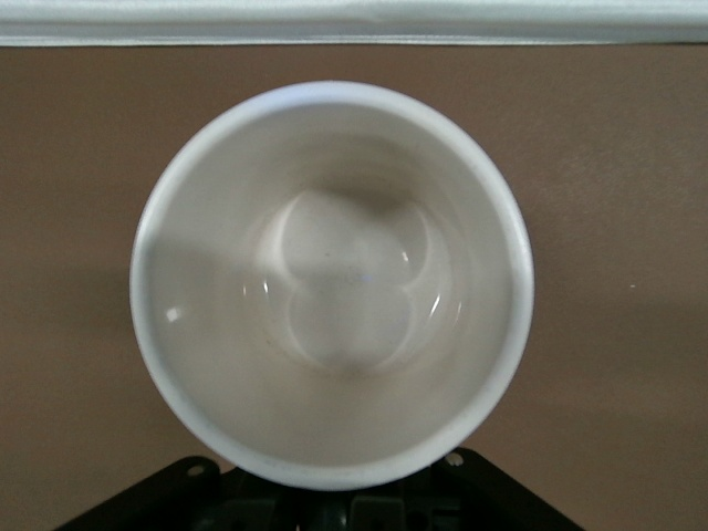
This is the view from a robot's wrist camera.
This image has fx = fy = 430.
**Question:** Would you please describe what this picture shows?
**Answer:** The picture looks down into an empty white cup or mug on a brown surface, with black gripper parts at the bottom and a pale silvery strip along the top.

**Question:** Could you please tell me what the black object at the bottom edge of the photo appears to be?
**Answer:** It appears to be the gripper holding the camera, with its dark jaws reaching in from the bottom edge.

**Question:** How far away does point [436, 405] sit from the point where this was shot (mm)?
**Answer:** Estimated at 111 millimeters.

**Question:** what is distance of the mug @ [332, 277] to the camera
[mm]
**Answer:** Roughly 187 millimeters from the viewpoint.

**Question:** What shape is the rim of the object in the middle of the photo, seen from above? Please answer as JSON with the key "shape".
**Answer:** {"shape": "circle"}

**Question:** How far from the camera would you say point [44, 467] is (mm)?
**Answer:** It's 225 millimeters away.

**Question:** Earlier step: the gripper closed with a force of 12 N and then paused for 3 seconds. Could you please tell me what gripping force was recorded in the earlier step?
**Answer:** It was 12 N.

